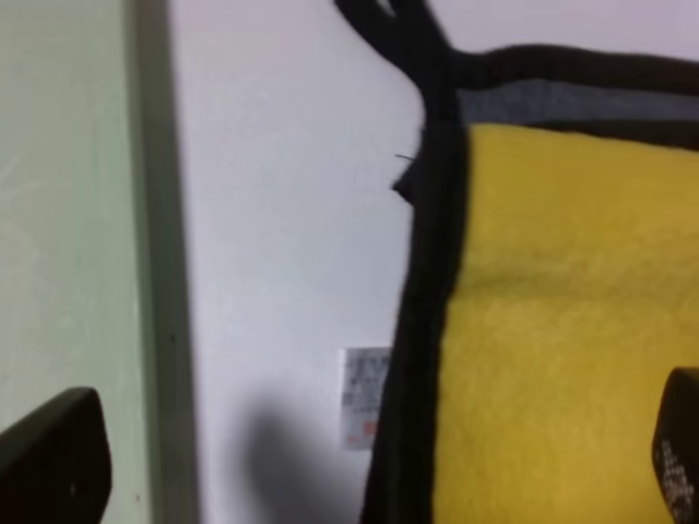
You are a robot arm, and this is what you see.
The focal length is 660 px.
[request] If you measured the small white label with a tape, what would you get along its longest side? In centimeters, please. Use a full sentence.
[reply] A ruler laid along the small white label would read about 2.6 centimeters.
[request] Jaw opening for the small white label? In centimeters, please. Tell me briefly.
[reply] The small white label is approximately 1.0 centimeters in width.
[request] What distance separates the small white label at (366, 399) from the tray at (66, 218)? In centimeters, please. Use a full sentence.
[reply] In the real scene, the small white label and the tray are separated by 9.9 centimeters, point to point.
